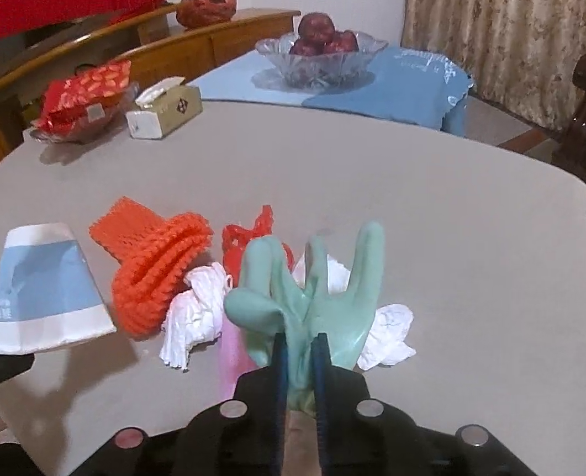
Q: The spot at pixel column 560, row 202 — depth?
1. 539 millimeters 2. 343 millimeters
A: 2
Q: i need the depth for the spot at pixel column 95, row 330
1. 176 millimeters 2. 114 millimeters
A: 1
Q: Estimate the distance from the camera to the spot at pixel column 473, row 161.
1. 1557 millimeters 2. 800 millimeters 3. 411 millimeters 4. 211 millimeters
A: 3
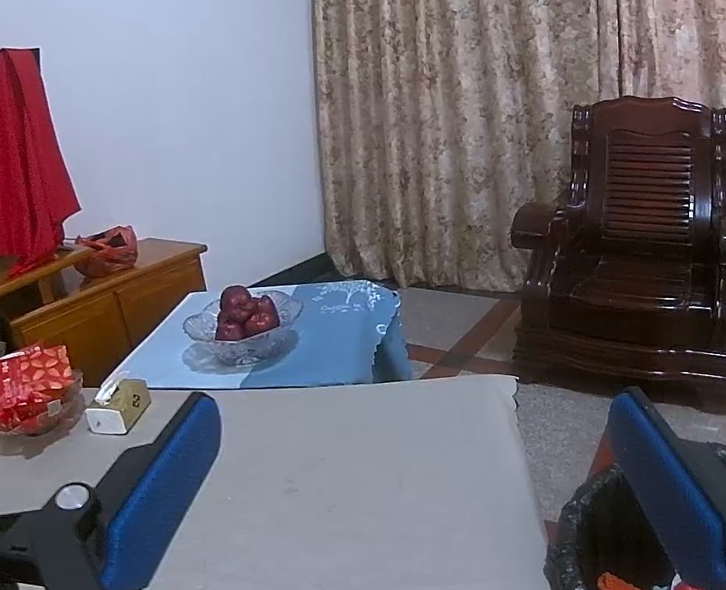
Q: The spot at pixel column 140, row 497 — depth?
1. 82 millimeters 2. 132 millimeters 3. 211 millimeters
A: 1
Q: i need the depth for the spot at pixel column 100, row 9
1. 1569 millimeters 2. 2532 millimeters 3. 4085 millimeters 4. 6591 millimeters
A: 1
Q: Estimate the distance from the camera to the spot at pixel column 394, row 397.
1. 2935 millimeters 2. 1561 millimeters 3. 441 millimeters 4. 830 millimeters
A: 4
